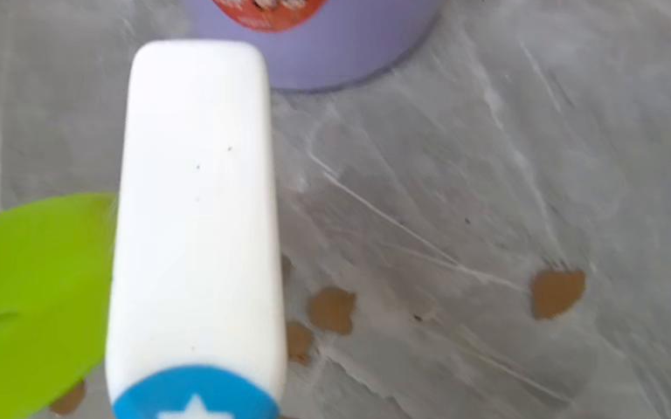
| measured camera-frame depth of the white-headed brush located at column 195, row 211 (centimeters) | 11.9 |
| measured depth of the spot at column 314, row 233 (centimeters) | 32.0 |
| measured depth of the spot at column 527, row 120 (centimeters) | 36.0 |
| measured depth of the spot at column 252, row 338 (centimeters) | 10.7 |
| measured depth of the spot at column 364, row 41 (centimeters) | 33.7 |
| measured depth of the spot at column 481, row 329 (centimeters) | 29.7 |
